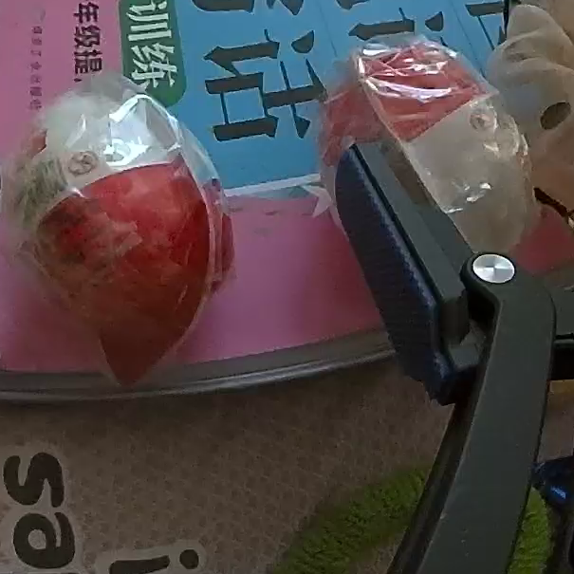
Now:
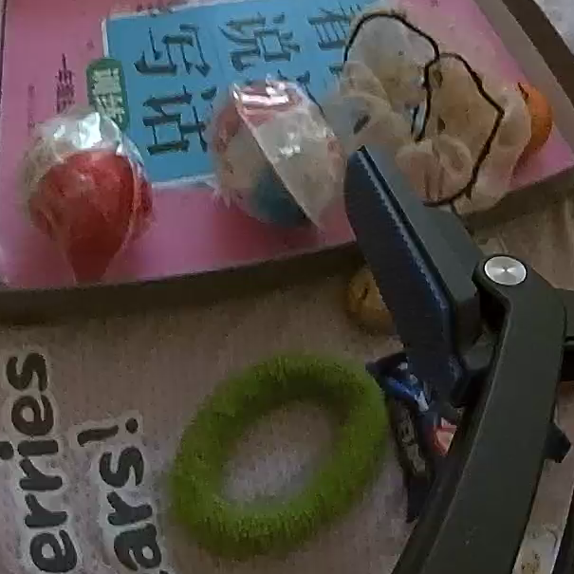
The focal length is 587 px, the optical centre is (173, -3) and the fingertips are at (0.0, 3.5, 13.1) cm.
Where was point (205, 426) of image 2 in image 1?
[297, 571]
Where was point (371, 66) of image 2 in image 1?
[558, 20]
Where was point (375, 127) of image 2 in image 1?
out of view
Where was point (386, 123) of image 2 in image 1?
out of view
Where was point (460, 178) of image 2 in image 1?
out of view
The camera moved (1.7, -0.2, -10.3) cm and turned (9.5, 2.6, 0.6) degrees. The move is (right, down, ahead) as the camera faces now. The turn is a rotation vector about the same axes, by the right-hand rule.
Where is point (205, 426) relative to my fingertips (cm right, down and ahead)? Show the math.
In image 1: (297, 571)
Lens distortion: too large to triangulate
Depth by eye ~ 16.1 cm
Right of the camera ~ 1.1 cm
Down from the camera ~ 14.6 cm
From the fingertips = (right, down, depth) - fingertips = (1.1, 14.6, 16.1) - (0.0, 3.5, 13.1) = (1.1, 11.1, 3.0) cm
Between the fingers? no
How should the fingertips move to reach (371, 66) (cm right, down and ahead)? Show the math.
In image 1: (558, 20)
Lens distortion: too large to triangulate
Depth by eye ~ 25.9 cm
Right of the camera ~ 9.1 cm
Down from the camera ~ 3.2 cm
From the fingertips = (right, down, depth) - fingertips = (9.1, 3.2, 25.9) - (0.0, 3.5, 13.1) = (9.1, -0.3, 12.8) cm
Between the fingers? no
